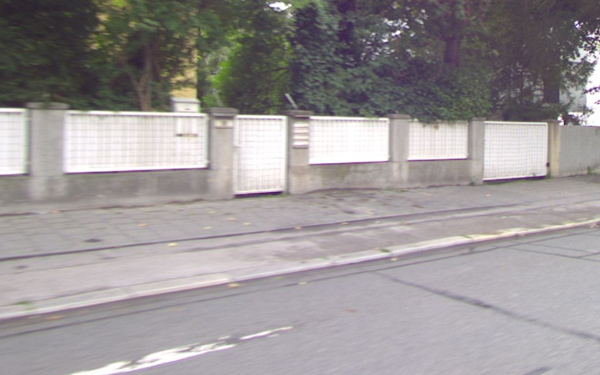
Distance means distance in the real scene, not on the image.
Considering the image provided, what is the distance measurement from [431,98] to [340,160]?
3.02m

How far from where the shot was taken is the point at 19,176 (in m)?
9.03

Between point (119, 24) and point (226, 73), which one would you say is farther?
point (226, 73)

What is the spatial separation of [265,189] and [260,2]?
3278 mm

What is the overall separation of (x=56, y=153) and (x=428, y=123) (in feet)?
26.0

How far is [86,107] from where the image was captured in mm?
9520

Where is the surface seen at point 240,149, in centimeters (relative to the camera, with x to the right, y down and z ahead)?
(-104, -67, 1114)

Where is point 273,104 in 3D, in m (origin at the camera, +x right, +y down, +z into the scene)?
(-0.61, -1.96, 14.96)

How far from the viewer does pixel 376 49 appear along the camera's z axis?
13377mm

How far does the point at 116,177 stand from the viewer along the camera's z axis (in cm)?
977

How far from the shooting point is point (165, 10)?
947cm

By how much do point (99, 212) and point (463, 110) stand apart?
8597 mm

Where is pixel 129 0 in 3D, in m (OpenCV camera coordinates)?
(-2.43, -2.59, 8.81)

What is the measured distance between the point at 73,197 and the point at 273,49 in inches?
208

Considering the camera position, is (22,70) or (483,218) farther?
(483,218)

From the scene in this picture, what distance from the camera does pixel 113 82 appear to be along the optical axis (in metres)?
10.8

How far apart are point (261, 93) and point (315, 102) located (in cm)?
368

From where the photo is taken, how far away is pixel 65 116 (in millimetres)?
9291

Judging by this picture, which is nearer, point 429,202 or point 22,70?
point 22,70

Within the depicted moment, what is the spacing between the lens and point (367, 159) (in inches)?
502

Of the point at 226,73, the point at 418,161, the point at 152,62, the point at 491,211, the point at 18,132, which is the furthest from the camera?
the point at 226,73

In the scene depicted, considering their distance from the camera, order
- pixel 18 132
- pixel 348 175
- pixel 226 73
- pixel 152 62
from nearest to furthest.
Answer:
pixel 18 132, pixel 152 62, pixel 348 175, pixel 226 73

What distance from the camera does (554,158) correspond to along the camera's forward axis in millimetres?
16432
